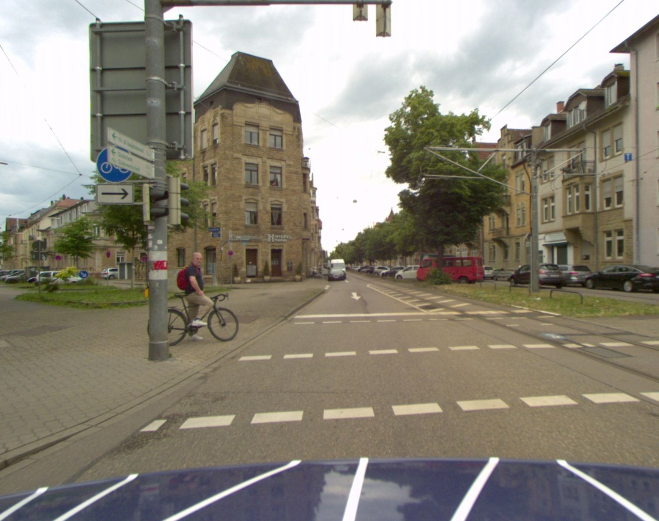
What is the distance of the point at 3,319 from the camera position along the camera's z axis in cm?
1208

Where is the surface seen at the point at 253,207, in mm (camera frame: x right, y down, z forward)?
(-6544, -4686, 35073)

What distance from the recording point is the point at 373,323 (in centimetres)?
1096

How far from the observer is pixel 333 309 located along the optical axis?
13.9m

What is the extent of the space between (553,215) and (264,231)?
2714cm

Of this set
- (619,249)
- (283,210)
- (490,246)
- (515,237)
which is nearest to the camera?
(619,249)

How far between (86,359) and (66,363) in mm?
325

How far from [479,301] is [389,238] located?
81.1 feet

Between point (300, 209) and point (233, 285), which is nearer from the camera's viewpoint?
point (233, 285)

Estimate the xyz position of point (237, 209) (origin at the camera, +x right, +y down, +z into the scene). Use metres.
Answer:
(-7.72, -4.36, 34.27)

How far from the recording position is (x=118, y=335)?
9.26m

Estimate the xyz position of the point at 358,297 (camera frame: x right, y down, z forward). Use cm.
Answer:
(147, 179, 1832)

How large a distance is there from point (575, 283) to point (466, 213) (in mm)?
8075

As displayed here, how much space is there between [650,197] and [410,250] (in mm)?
17502

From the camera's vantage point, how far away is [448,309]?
1396 cm

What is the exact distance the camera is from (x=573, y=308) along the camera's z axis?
12.2m

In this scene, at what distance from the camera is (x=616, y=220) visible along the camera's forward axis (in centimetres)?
2460

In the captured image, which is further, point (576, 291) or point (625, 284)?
point (576, 291)

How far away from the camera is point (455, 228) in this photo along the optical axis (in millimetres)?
22872

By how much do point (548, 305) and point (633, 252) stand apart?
600 inches

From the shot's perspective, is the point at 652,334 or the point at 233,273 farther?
the point at 233,273

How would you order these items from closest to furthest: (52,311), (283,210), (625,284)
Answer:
1. (52,311)
2. (625,284)
3. (283,210)

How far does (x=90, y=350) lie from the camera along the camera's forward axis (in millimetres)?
7801
